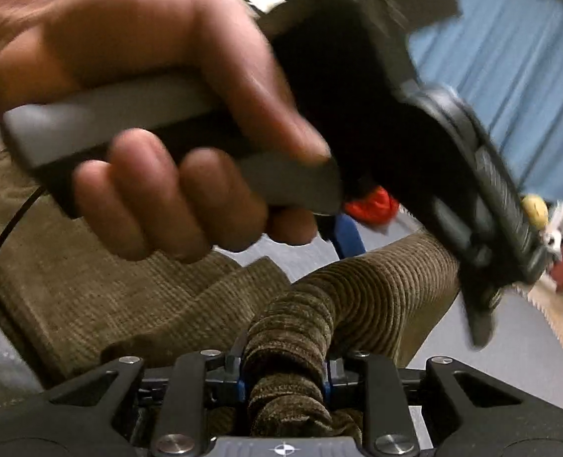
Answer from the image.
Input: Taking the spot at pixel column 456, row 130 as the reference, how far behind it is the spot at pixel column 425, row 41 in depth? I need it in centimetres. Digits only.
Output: 176.7
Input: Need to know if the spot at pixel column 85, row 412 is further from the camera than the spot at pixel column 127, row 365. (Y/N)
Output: N
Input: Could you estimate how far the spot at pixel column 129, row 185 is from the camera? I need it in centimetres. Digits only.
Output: 11.1
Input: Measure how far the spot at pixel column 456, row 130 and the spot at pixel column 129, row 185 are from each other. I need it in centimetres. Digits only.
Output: 11.0
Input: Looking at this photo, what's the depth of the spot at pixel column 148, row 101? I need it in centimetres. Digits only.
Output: 11.9
